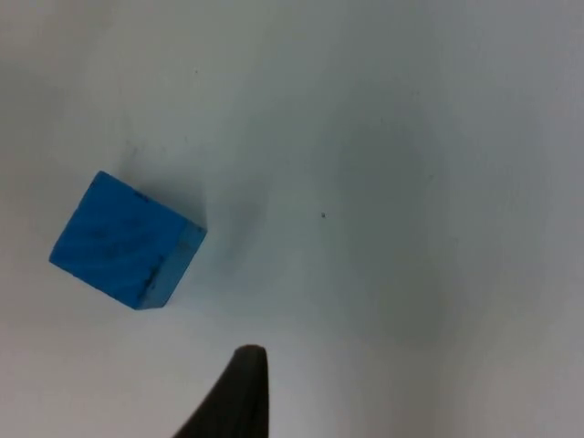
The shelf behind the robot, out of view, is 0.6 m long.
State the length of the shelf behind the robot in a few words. 0.6 m long
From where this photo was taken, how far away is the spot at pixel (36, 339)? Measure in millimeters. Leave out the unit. 307
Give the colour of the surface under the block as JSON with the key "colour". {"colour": "grey"}
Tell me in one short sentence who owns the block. I can't tell who owns it from the photo.
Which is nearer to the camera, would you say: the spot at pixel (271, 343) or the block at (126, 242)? block at (126, 242)
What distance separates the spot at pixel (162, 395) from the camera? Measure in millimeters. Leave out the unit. 301
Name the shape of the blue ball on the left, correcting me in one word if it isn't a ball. Cube
